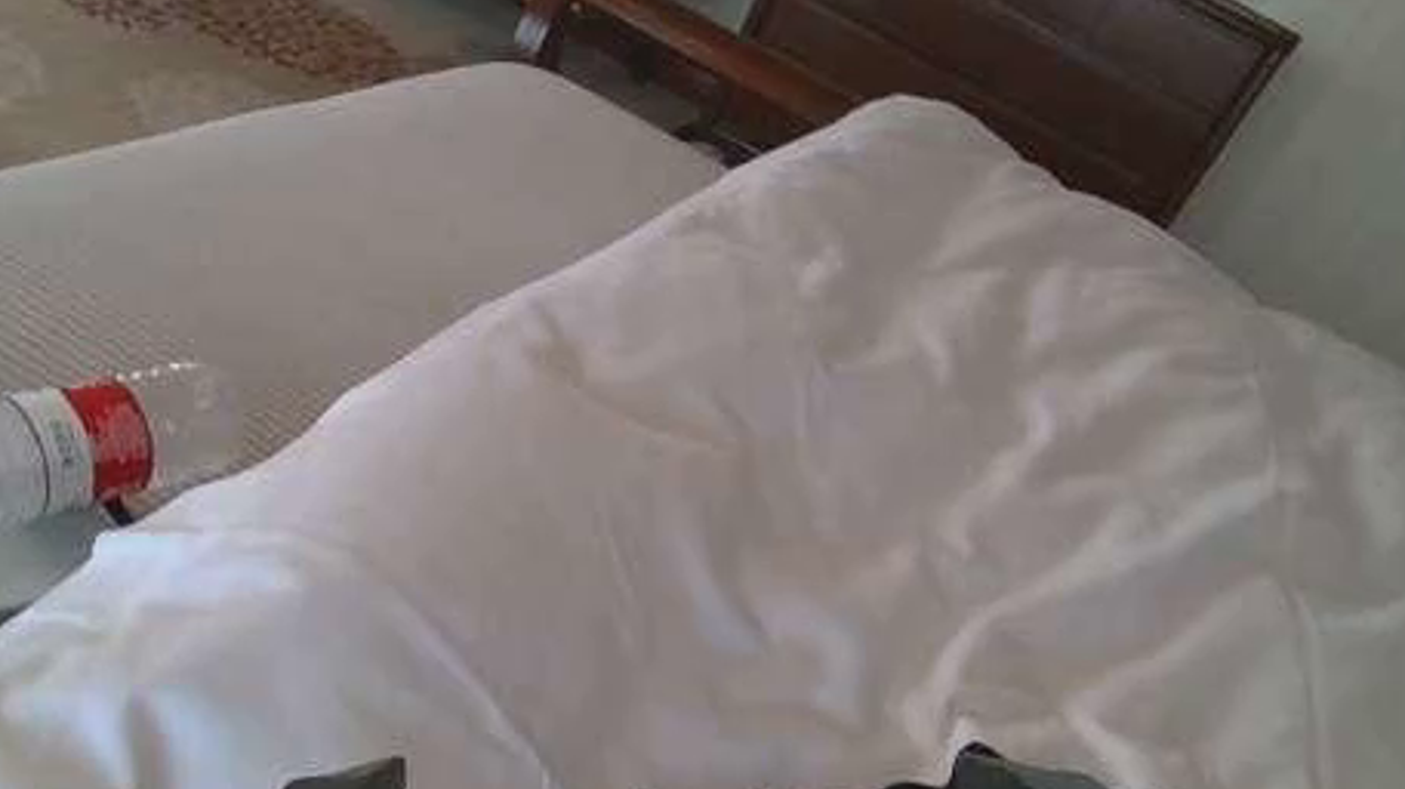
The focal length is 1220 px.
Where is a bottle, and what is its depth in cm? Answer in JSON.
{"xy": [35, 454], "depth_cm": 58.3}
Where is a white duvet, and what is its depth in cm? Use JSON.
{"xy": [898, 457], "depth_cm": 68.7}
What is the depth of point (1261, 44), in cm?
264.0
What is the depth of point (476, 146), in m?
1.30
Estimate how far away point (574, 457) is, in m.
0.50
